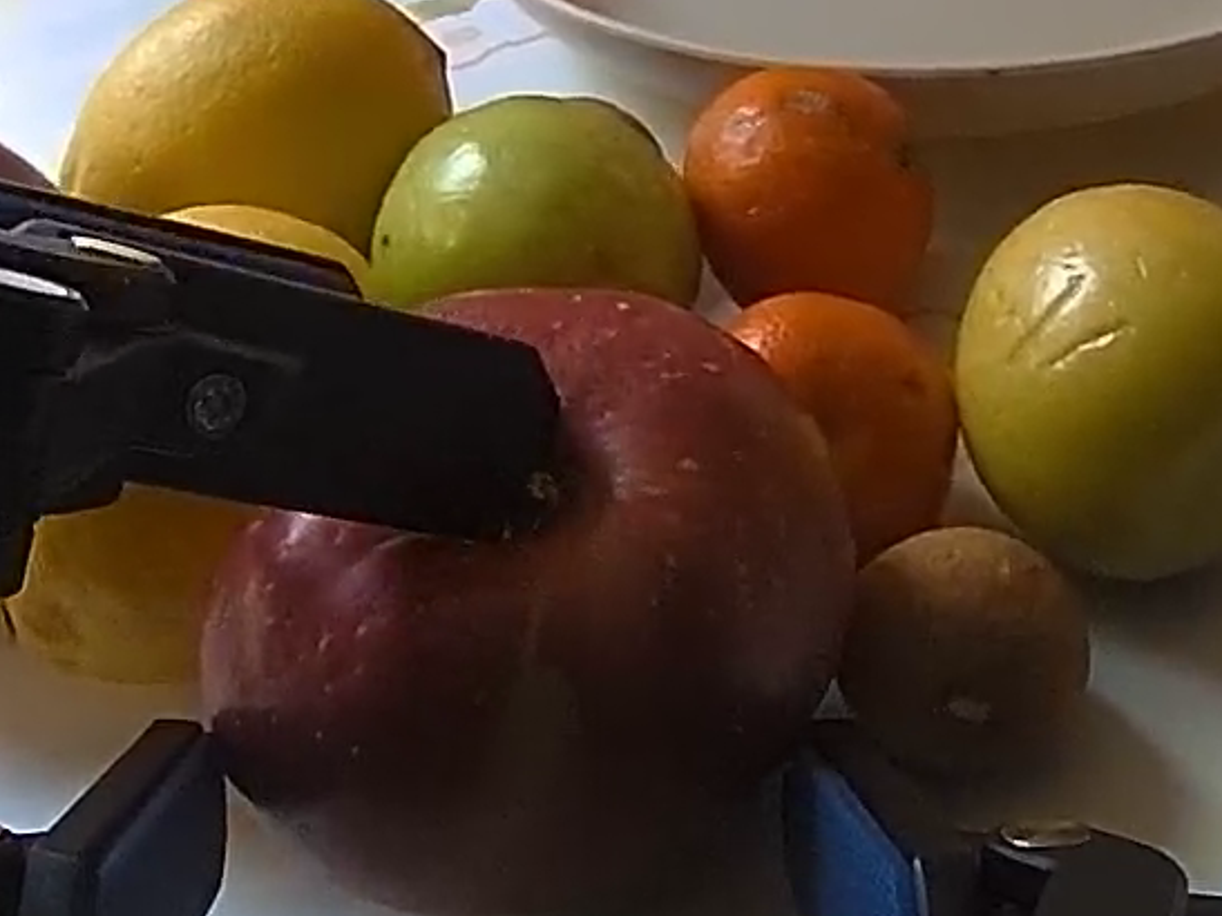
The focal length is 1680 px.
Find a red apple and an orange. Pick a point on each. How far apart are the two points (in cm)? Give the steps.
Red apple: pixel (561, 716), depth ≈ 12.8 cm
Orange: pixel (798, 170), depth ≈ 22.8 cm
Difference in the image plane ≈ 6.5 cm
Depth difference = 22.8 − 12.8 = 10.0 cm
Distance = √(difference in the image plane² + depth difference²) = √(6.5² + 10.0²) = 11.9 cm
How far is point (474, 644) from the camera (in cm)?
12.8
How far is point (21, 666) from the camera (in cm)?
23.0
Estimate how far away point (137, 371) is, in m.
0.12
